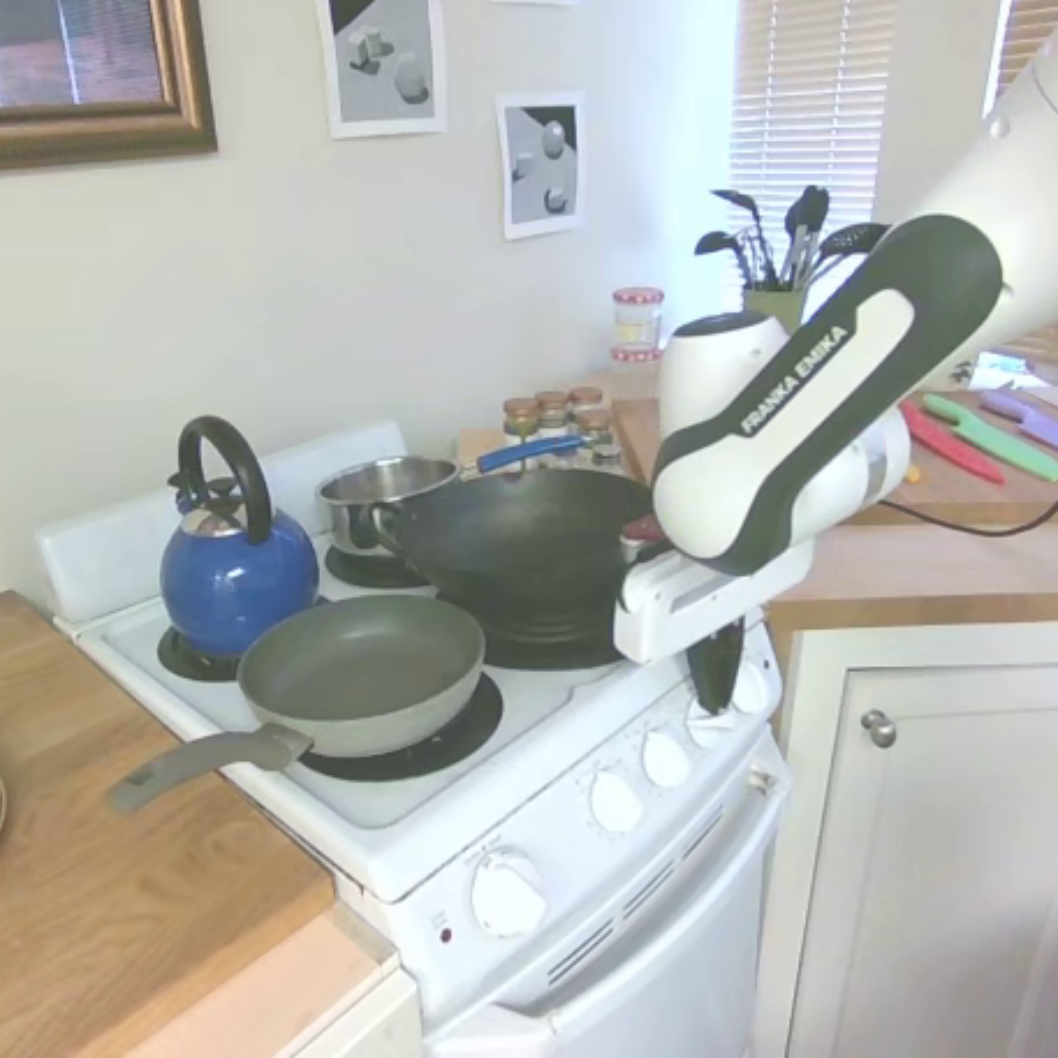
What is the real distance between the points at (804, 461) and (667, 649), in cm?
25.6
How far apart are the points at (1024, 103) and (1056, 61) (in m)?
0.023
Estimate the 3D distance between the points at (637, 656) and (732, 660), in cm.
12.4
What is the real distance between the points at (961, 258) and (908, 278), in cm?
2.3
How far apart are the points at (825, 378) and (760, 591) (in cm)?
32.0
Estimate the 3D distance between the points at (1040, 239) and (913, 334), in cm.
6.2
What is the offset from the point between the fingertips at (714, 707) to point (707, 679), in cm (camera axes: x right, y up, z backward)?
-1.5, 3.0, 2.7
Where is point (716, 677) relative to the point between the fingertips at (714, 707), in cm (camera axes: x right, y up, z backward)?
-0.9, 3.3, 3.2
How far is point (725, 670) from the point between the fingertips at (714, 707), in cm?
4.7
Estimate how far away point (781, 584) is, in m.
0.765
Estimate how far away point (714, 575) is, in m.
0.718
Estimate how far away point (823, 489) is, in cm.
55.0
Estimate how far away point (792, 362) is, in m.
0.486
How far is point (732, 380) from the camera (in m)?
0.629
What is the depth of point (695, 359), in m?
0.635
